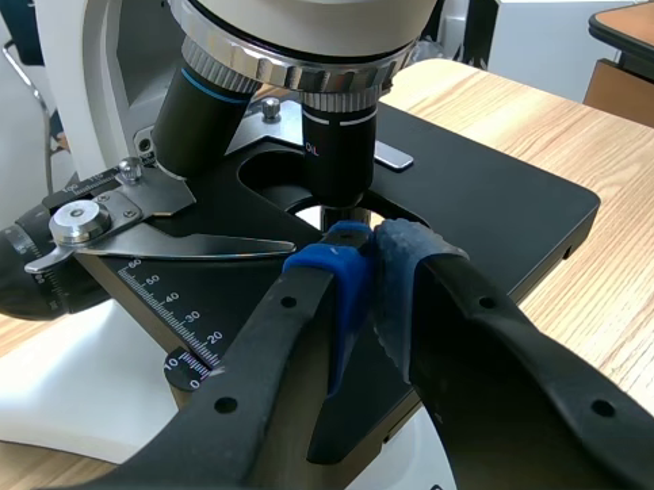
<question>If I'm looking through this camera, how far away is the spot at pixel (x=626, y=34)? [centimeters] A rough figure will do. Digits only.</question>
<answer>80</answer>
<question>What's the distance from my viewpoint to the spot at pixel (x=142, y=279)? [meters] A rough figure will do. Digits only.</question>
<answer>0.15</answer>
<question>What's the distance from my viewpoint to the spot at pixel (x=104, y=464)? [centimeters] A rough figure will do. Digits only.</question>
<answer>30</answer>
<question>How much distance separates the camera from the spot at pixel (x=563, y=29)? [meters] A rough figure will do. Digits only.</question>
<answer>1.67</answer>
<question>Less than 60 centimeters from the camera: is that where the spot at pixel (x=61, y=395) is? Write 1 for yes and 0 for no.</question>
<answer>1</answer>
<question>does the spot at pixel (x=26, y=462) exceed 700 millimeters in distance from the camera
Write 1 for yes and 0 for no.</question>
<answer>0</answer>
